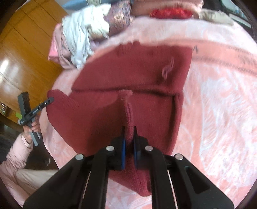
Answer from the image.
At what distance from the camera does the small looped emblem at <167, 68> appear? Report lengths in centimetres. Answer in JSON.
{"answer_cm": 21.2}
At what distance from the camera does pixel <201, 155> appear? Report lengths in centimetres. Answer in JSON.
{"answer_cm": 12.7}
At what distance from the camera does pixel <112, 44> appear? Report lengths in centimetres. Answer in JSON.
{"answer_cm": 47.4}
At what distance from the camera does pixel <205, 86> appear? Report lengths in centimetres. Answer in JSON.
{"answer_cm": 17.4}
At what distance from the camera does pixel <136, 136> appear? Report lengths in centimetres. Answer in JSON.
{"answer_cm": 9.6}
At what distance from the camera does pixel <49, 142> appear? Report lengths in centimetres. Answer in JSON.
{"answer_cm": 38.2}
